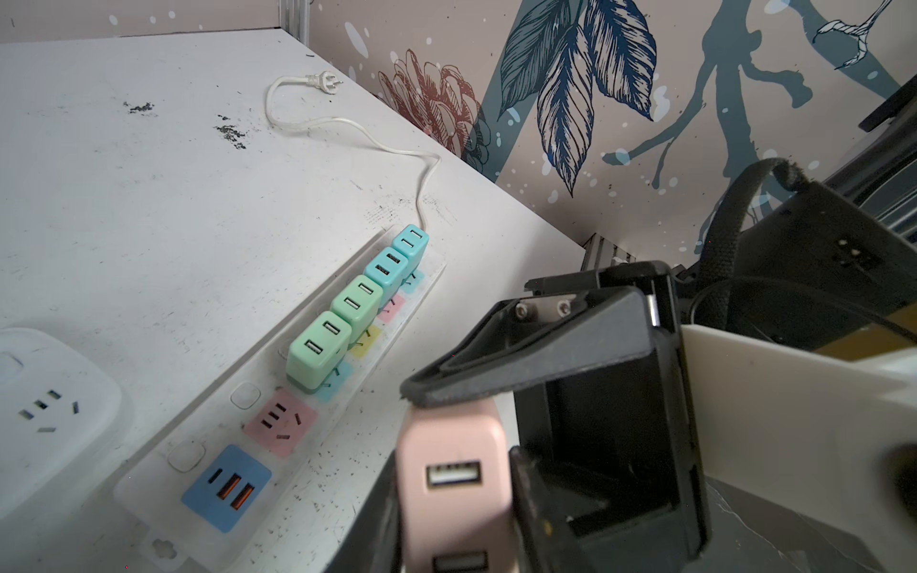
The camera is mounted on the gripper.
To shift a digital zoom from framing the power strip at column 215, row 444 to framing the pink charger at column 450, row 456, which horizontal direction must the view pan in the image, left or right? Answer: Right.
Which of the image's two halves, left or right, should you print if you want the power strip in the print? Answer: Left.
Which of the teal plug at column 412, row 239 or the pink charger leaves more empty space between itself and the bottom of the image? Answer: The teal plug.
